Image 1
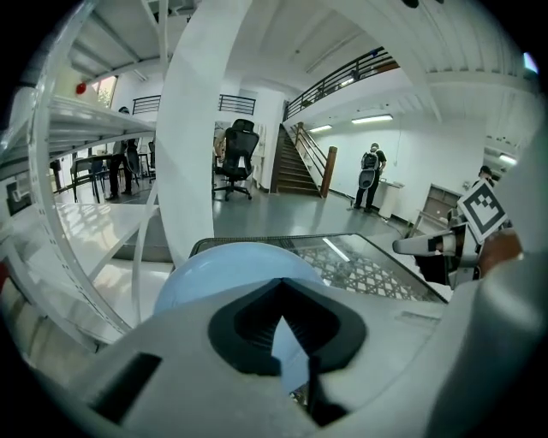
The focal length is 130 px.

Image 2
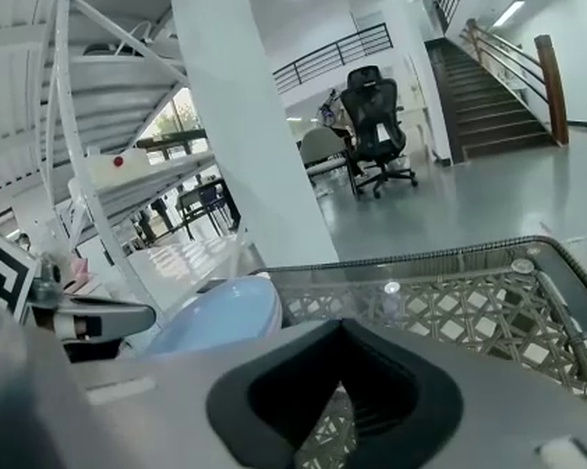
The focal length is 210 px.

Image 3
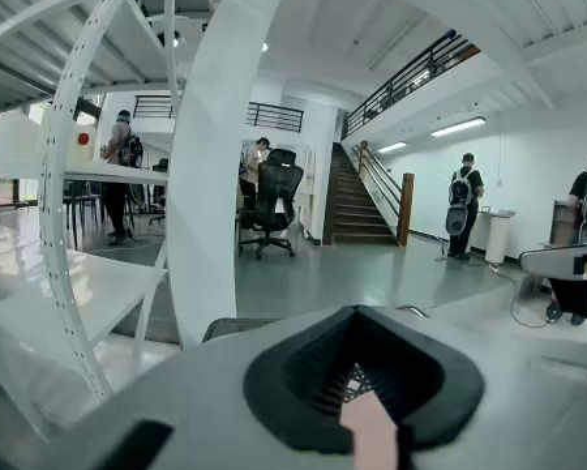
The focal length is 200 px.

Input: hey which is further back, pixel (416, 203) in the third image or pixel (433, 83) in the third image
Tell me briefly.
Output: Pixel (416, 203) in the third image, I'd say.
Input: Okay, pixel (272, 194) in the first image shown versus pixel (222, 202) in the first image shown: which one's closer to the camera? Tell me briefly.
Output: Closer: pixel (222, 202) in the first image shown
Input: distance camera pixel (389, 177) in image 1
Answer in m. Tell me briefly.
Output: Depth: 2.55 meters.
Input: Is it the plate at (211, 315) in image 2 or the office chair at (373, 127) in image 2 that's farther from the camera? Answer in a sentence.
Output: The more distant is the office chair.
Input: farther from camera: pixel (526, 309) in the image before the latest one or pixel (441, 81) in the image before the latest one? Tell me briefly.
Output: Farther: pixel (441, 81) in the image before the latest one
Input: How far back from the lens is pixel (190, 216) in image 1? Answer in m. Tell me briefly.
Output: Maybe 0.53 meters.
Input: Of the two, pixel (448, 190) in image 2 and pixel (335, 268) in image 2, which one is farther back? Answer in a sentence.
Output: Pixel (448, 190) in image 2 is deeper.
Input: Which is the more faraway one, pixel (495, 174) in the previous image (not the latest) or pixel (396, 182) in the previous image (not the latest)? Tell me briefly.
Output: Probably pixel (396, 182) in the previous image (not the latest).
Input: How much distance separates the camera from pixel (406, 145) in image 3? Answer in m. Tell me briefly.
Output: 4.23 meters from the camera.
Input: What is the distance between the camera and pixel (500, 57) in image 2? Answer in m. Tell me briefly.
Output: Around 1.61 meters.
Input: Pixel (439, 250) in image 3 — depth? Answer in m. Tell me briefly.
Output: Depth: 2.73 meters.
